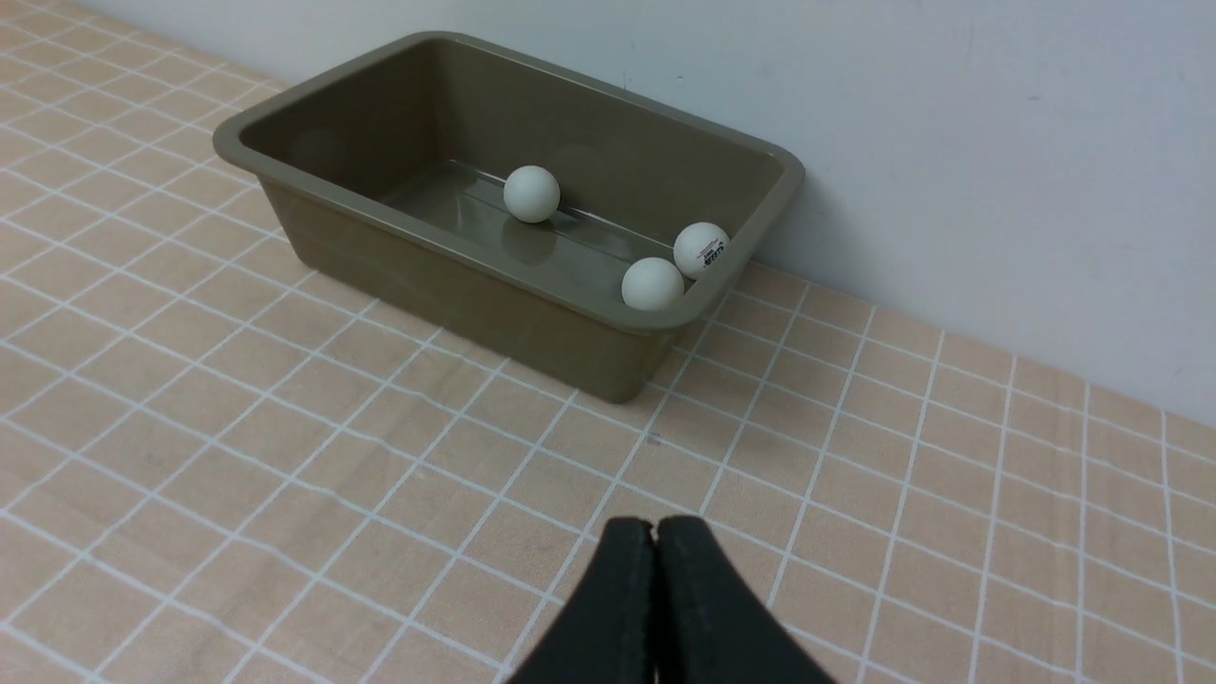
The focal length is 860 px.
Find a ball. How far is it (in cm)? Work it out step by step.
Position in the image: (529, 191)
Opposite edges: (503, 194), (560, 194)
Span in pixels = 560 - 503 = 57 px
Real span: about 3.9 cm
Distance from the camera = focal length * real span / span in pixels = 860 * 3.9 / 57 = 58.8 cm
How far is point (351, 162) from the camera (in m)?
0.59
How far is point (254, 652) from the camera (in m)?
0.36
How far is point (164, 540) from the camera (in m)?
0.40
